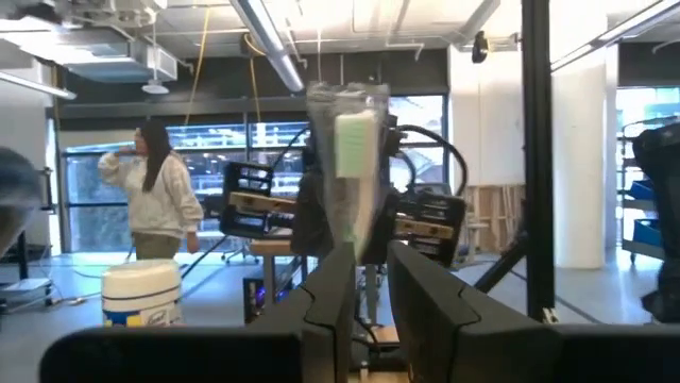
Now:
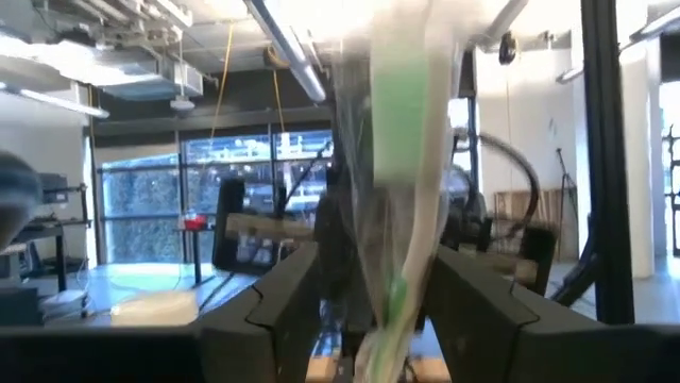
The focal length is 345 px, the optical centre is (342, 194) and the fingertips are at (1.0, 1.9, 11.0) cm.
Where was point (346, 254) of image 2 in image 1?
[320, 221]
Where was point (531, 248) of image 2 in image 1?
[451, 217]
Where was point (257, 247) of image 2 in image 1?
[251, 216]
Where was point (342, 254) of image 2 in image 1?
[317, 221]
